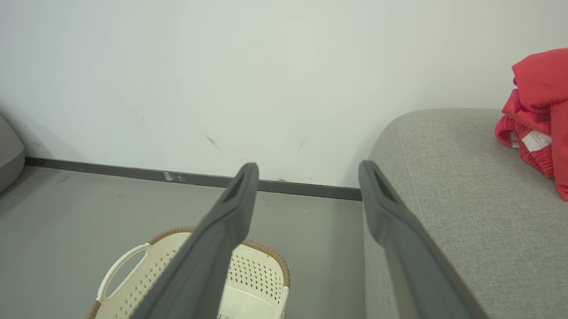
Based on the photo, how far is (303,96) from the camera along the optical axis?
55.3 centimetres

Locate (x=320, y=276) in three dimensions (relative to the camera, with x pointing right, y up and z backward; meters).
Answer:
(0.080, -0.258, -0.552)

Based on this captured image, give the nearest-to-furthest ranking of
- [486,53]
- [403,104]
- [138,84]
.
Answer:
[486,53]
[403,104]
[138,84]

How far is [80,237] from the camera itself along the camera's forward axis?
0.702 m

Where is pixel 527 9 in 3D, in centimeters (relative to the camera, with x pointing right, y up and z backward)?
(38.2, 23.6, -36.0)

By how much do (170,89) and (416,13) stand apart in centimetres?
55.2

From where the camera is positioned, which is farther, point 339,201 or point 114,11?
point 339,201

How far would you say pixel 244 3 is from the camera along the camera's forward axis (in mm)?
466

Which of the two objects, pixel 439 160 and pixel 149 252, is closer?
pixel 439 160

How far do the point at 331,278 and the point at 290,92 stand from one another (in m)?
0.416

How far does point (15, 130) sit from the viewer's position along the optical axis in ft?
2.948

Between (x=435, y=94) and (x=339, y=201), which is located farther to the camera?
(x=339, y=201)

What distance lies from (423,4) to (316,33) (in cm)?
18.4

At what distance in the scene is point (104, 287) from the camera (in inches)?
15.81

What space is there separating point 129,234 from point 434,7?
2.820 feet

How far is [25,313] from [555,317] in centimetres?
88.1

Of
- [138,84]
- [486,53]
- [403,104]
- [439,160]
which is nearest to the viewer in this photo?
[439,160]

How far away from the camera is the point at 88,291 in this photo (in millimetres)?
571

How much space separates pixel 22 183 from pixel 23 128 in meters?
0.204

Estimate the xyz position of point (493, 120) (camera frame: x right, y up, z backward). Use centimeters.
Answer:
(31.1, 5.9, -35.6)

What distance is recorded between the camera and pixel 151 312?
0.054 meters

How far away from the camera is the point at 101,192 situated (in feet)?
2.764

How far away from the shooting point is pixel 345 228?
0.641 m
